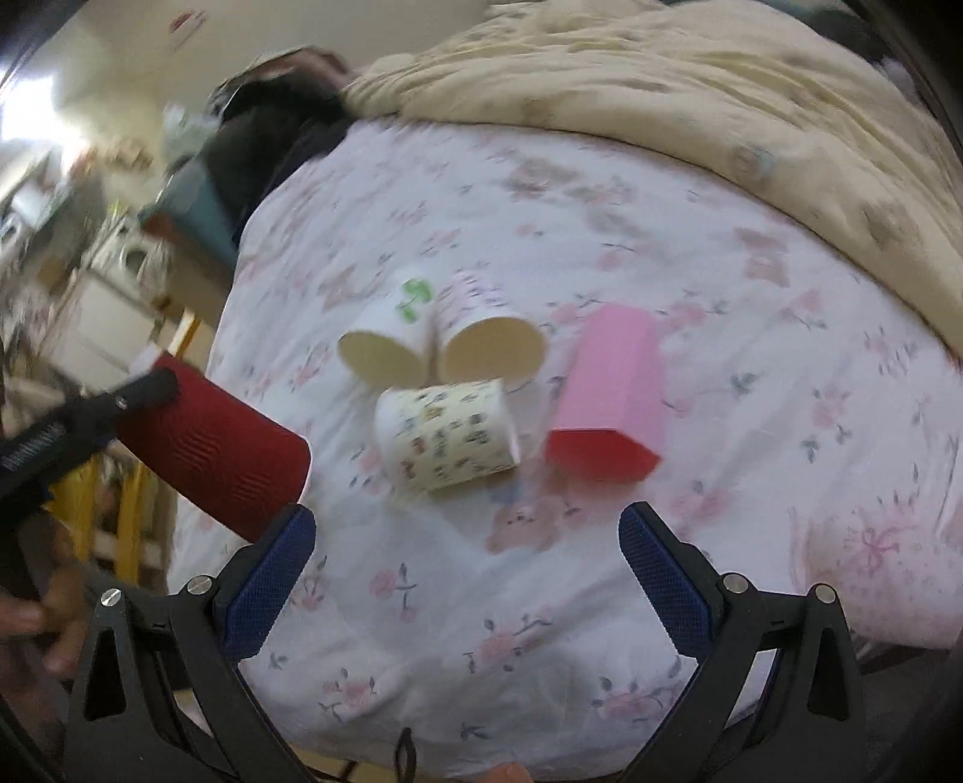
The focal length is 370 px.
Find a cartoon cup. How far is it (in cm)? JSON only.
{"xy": [439, 436], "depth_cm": 19.7}
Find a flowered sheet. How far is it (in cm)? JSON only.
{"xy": [486, 615], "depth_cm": 18.5}
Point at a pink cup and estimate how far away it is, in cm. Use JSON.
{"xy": [606, 433], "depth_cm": 16.3}
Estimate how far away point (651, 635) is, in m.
0.147
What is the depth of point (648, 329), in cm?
19.8
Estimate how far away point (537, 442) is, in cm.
23.3
